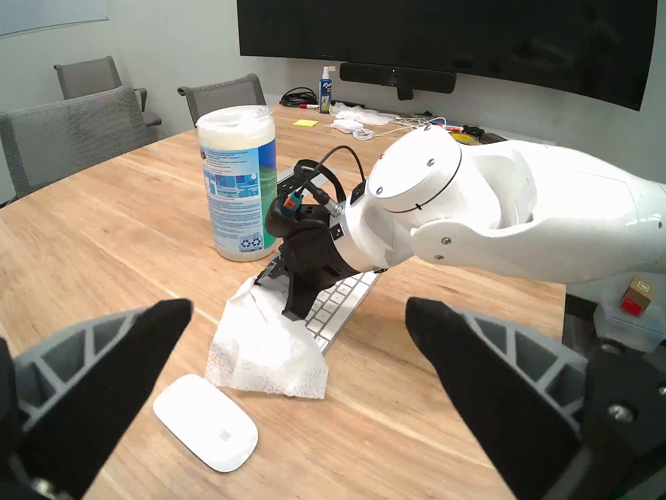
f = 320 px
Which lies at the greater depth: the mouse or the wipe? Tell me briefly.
The wipe, I'd say.

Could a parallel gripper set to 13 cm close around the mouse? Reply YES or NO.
YES

